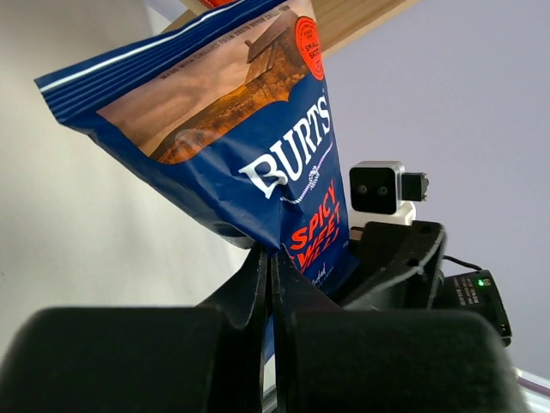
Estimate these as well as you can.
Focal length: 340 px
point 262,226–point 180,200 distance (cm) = 3.1
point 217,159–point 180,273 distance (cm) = 37.2
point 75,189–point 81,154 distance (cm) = 4.8
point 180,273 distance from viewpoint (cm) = 45.2
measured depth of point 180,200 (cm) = 11.3
